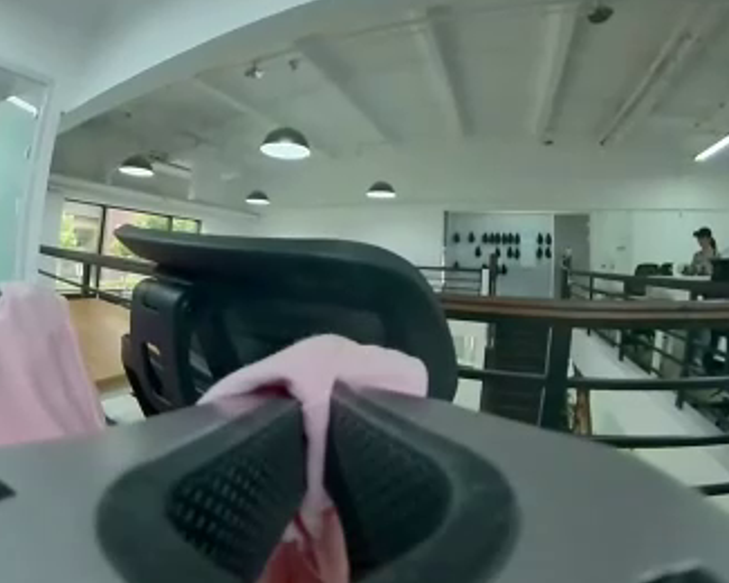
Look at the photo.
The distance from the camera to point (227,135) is 5.759 meters.
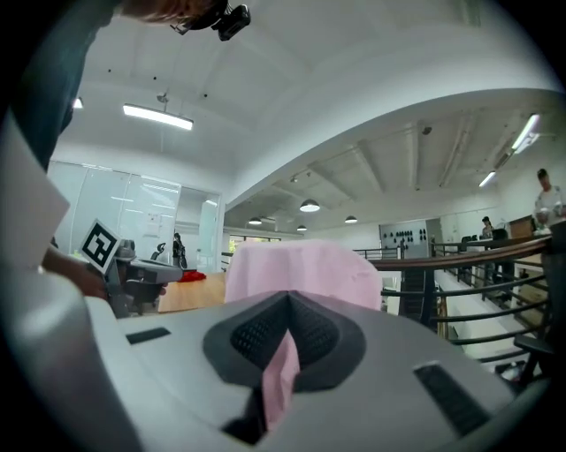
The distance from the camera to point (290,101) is 1.872 meters.
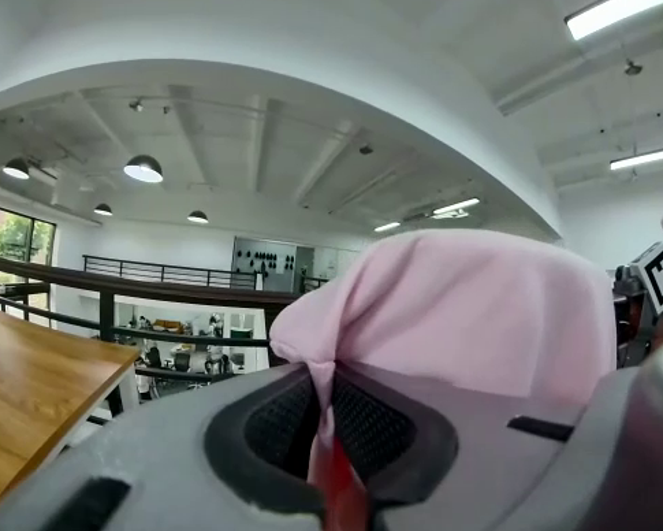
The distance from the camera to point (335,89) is 1.003 meters.
